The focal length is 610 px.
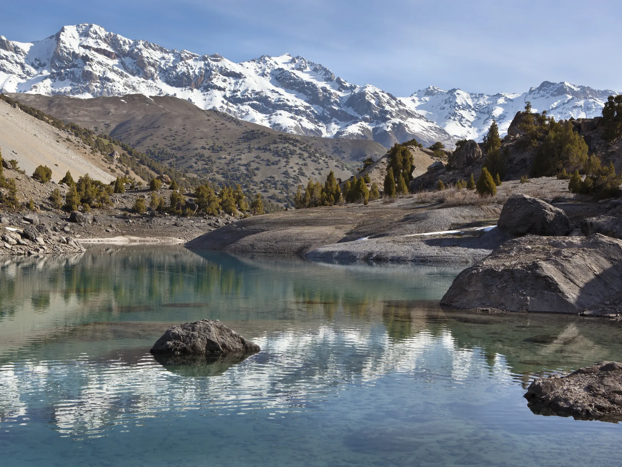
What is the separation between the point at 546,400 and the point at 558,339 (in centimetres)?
782

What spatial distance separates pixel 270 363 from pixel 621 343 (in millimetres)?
11440

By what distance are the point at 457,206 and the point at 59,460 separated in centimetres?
6147

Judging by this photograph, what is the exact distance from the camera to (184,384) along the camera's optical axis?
47.2 ft

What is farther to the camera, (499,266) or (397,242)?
(397,242)

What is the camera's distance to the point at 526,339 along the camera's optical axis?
19.9 meters

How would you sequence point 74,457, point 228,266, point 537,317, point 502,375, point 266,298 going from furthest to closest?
point 228,266, point 266,298, point 537,317, point 502,375, point 74,457

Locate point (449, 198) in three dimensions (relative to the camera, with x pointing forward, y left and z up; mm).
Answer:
(74159, -16937, 4281)

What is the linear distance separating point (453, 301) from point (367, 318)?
4831mm

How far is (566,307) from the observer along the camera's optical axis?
24526 mm

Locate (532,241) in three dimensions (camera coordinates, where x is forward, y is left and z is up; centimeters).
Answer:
(2973, -1091, -37)

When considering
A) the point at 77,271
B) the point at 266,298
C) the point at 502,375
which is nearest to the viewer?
the point at 502,375

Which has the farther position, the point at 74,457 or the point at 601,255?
the point at 601,255

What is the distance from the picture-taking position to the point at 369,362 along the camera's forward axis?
55.8ft

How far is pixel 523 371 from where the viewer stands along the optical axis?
52.0 ft

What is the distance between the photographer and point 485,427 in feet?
38.3

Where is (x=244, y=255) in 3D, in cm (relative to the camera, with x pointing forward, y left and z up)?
(6663, 727, -245)

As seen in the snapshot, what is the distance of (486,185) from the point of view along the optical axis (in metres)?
71.2

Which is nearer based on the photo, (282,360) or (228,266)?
(282,360)

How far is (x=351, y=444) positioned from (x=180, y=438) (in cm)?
307

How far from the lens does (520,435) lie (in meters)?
11.2

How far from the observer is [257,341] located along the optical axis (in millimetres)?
19374

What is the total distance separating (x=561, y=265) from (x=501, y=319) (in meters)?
4.21
